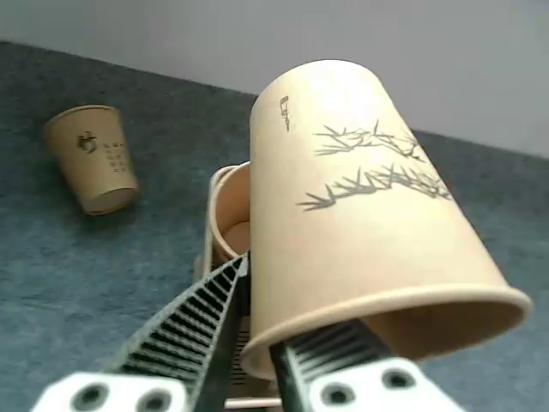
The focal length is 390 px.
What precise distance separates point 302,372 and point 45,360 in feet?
1.07

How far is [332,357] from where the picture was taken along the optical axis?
0.285 ft

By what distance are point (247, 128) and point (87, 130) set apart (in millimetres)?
194

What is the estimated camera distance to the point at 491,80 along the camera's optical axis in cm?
47.9

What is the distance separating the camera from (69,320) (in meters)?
0.34

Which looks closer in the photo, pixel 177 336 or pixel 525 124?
pixel 177 336

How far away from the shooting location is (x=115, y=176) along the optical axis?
0.37 meters

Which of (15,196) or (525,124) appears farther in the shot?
(525,124)

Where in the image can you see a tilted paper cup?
(360, 215)

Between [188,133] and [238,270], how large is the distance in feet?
1.22

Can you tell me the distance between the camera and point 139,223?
40.0 centimetres

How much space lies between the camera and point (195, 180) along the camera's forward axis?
0.44 m

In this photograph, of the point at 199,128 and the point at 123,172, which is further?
the point at 199,128

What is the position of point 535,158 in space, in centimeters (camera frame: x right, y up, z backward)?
(40.9, 7.5, -60.8)

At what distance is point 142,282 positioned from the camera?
1.227ft

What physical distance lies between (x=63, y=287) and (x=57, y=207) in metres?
0.08

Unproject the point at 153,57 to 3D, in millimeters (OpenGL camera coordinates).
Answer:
(-147, 183, -476)

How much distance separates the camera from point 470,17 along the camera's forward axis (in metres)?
0.41
